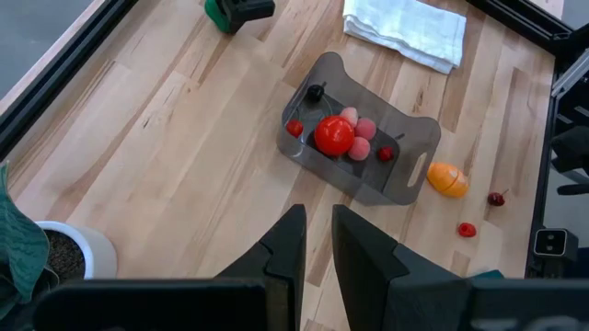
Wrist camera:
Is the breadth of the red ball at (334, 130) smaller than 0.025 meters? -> no
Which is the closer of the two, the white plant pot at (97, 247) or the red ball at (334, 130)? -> the white plant pot
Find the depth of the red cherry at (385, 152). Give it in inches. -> 17.8 inches
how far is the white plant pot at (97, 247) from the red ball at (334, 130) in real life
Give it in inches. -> 11.9 inches
